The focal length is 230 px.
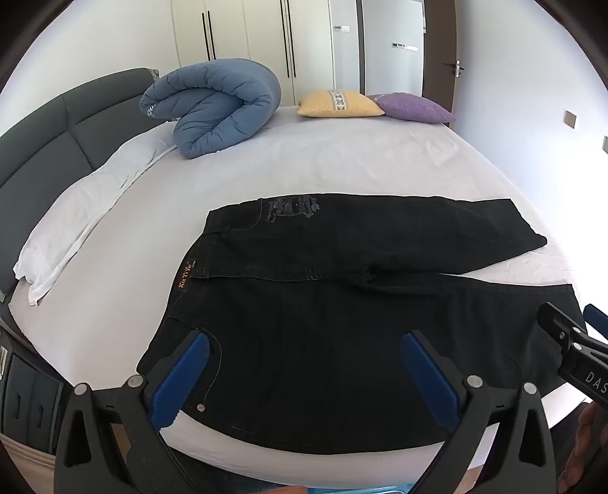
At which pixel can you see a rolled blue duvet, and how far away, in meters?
[213, 106], 0.738 meters

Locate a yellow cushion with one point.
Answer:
(338, 103)

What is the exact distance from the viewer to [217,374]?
0.229 metres

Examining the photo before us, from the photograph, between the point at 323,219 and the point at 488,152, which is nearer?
the point at 323,219

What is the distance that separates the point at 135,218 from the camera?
1.696 feet

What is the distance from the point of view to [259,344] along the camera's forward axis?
0.253 metres

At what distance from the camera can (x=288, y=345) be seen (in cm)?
24.9

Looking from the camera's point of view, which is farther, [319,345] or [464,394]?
[319,345]

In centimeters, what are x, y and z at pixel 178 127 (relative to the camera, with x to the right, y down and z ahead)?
(-53.0, -55.5, 75.4)

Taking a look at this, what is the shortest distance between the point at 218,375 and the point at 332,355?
0.428 ft

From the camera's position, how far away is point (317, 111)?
0.897 meters

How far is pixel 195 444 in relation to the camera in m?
0.176

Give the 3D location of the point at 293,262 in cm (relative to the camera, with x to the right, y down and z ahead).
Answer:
(-1.7, 0.3, 32.4)

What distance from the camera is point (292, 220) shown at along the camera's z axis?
0.387 m

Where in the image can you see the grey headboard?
(41, 140)

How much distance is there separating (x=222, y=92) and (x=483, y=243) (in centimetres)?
99.4

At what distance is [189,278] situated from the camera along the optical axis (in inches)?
12.98

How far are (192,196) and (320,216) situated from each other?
373mm

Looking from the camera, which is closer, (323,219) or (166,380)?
(166,380)

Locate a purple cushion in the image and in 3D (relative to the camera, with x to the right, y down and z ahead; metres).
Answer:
(414, 108), at (0.480, -0.671, 0.786)

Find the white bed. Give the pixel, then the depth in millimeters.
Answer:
[342,160], 587 millimeters

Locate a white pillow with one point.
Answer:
(87, 212)

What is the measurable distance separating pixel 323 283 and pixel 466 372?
214mm
